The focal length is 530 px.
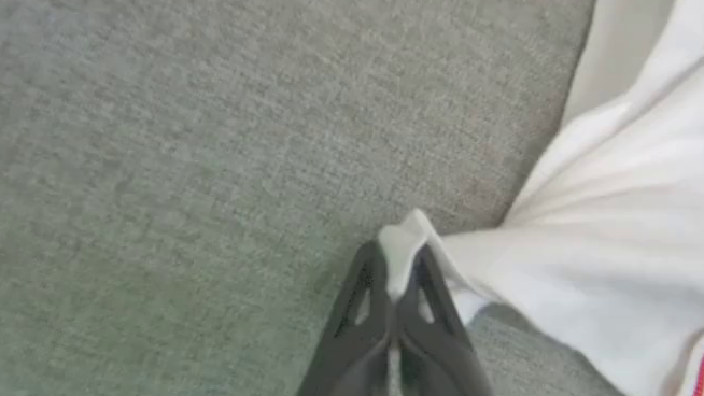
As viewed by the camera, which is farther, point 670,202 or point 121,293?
point 670,202

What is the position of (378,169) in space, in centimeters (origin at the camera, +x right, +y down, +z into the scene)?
(0.5, -0.6, 10.7)

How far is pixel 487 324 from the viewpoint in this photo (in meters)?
0.121

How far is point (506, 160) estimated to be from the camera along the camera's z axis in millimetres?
116

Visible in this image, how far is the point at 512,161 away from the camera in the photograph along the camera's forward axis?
0.117m

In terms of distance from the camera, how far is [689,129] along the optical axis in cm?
12.1

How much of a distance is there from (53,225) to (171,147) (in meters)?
0.024

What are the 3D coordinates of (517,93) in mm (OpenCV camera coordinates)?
(36, -23, 116)

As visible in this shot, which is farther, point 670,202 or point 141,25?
point 670,202

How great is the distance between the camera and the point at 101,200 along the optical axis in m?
0.094

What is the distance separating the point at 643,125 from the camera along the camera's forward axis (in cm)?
11.9

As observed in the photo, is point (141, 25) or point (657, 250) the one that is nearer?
point (141, 25)

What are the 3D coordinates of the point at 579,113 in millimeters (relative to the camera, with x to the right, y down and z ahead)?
(52, -19, 120)

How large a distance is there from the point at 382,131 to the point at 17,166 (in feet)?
0.212

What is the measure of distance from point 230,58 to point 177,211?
1.16 inches

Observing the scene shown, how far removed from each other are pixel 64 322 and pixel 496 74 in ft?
0.322

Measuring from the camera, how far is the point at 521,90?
0.383 feet

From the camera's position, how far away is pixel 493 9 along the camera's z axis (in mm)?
114

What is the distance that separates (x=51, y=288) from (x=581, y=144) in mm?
111

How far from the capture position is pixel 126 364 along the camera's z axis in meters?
0.099

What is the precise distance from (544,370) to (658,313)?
0.032 meters
